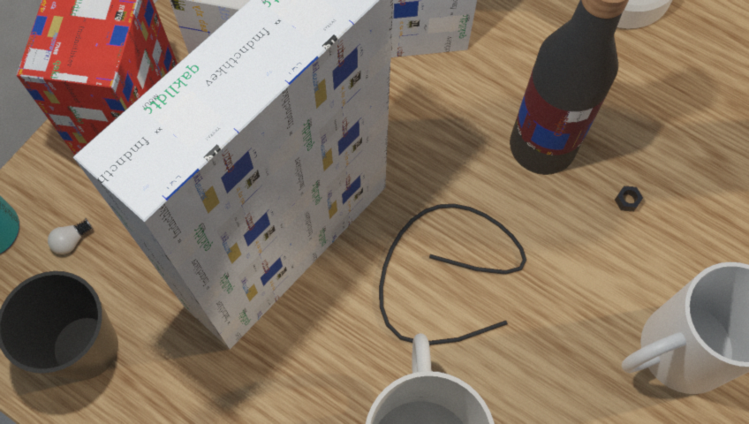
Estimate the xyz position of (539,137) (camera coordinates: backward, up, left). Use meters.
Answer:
(-0.698, 0.061, -0.134)

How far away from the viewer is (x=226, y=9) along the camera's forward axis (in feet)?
1.976

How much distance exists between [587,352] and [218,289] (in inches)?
12.10

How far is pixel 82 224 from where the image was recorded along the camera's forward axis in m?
0.717

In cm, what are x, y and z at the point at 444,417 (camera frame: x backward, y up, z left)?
(-67.1, -16.1, -5.5)

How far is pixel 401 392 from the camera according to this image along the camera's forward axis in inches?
24.37

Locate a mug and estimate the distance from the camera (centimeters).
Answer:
[713, 324], 70.0 centimeters

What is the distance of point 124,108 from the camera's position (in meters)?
0.627

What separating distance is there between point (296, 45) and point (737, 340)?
17.29 inches

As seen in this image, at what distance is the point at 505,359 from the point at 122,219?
0.335m

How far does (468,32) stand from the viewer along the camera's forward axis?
77.3 centimetres

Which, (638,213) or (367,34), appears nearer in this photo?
(367,34)

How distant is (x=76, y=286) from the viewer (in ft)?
2.109

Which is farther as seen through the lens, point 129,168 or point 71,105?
point 71,105

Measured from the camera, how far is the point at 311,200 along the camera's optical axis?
0.612 meters

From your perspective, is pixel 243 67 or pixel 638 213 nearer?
pixel 243 67

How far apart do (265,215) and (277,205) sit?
12mm

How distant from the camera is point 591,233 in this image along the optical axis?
0.733 m
